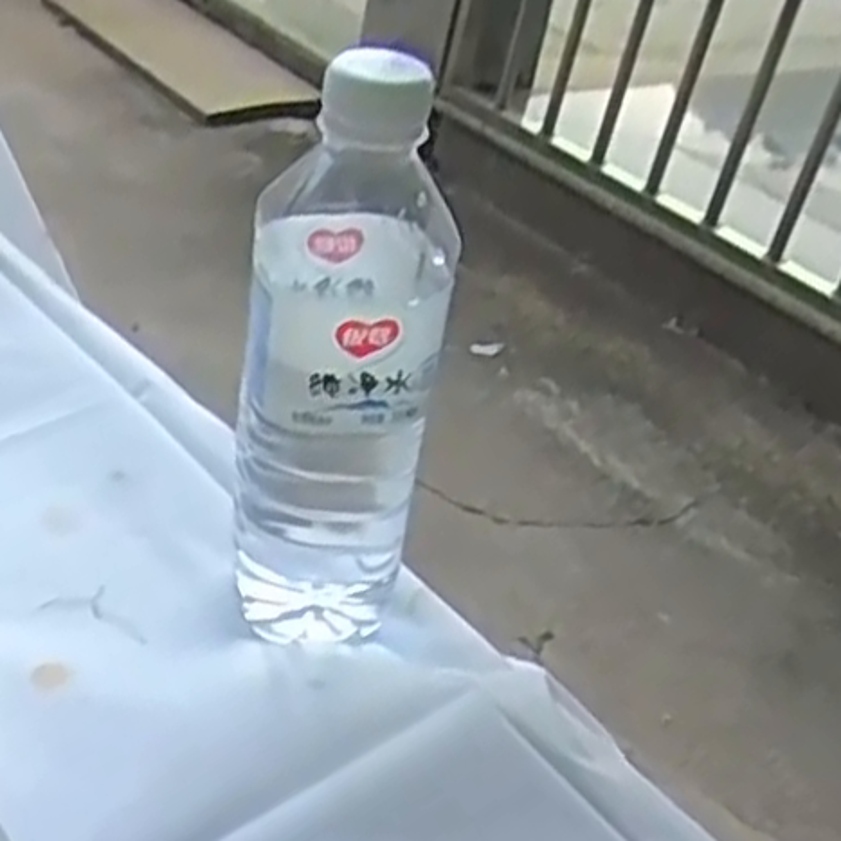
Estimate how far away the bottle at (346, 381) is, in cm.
43.5
